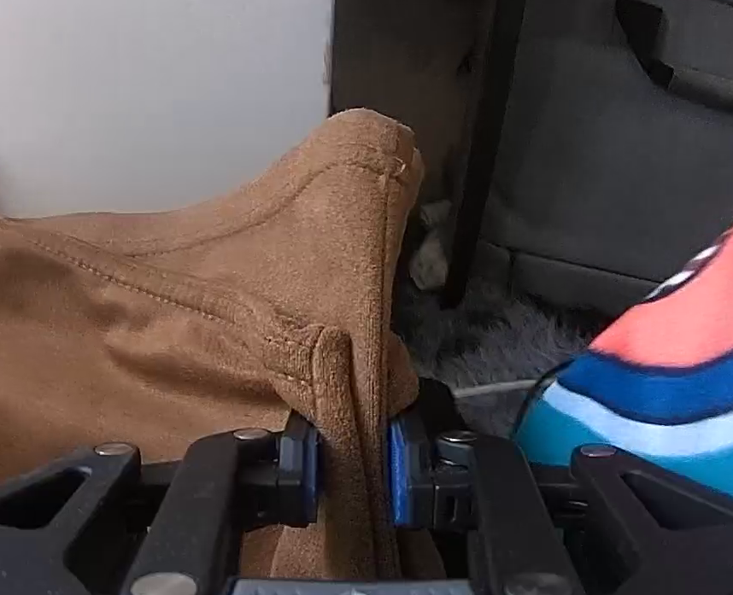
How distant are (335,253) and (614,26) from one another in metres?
0.38

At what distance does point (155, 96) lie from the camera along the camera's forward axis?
0.28m

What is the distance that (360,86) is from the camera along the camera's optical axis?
23.58 inches

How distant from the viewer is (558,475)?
87mm

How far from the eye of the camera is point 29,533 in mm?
63

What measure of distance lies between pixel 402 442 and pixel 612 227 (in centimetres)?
41.1

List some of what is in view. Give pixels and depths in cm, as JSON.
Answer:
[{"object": "garment", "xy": [91, 326], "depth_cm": 16.0}, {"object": "grey bag", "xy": [664, 138], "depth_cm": 41.7}]

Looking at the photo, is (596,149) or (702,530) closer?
(702,530)

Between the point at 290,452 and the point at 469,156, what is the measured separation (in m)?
0.39

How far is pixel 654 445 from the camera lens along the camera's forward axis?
0.330 feet

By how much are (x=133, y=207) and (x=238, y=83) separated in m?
0.09

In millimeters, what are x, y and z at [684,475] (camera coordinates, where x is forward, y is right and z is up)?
(90, 51, -29)

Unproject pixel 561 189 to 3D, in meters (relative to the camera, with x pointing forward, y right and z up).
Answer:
(0.465, 0.149, 0.081)

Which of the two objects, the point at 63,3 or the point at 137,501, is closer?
the point at 137,501

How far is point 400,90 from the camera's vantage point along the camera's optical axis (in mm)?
563

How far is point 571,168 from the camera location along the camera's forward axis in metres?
0.45

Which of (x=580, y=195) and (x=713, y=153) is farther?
(x=580, y=195)

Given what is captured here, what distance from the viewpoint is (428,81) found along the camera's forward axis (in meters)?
0.54
